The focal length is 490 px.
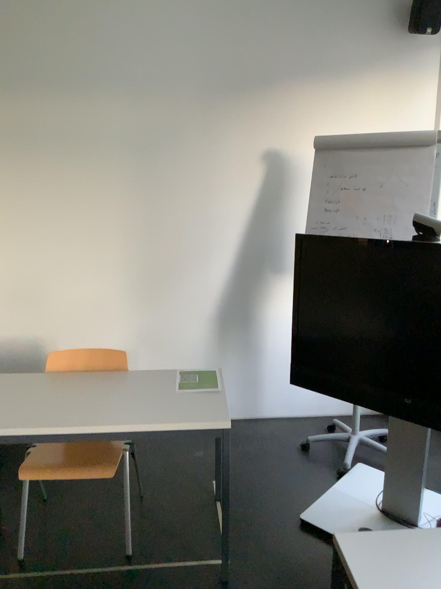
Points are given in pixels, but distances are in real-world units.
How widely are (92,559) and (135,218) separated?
1.94 m

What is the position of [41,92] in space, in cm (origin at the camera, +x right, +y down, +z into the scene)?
(-108, -119, 297)

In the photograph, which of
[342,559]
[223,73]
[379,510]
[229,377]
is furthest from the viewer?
[229,377]

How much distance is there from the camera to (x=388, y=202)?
9.11ft

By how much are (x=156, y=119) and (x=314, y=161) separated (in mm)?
1024

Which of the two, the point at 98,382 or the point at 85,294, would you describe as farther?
the point at 85,294

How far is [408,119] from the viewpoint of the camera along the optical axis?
325cm

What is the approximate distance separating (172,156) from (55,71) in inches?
33.6

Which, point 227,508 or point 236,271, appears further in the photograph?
point 236,271

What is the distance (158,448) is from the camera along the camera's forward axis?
3117mm

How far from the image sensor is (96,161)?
3084 millimetres

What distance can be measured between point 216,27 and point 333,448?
270 centimetres

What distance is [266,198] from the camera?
3.24m

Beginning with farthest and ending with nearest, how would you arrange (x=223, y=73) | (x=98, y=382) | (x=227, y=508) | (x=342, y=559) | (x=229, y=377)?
(x=229, y=377) → (x=223, y=73) → (x=98, y=382) → (x=227, y=508) → (x=342, y=559)

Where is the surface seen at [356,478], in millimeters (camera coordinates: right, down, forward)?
(770, 1073, 2756)

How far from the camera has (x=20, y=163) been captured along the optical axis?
9.95 ft

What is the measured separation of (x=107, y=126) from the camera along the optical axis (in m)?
3.05

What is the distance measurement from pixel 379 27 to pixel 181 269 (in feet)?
6.54

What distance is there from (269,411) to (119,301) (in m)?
1.32

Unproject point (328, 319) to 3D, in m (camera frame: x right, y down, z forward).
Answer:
(0.56, 0.16, 2.51)

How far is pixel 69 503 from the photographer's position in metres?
2.54

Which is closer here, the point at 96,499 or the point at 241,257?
the point at 96,499

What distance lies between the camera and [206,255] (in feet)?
10.8
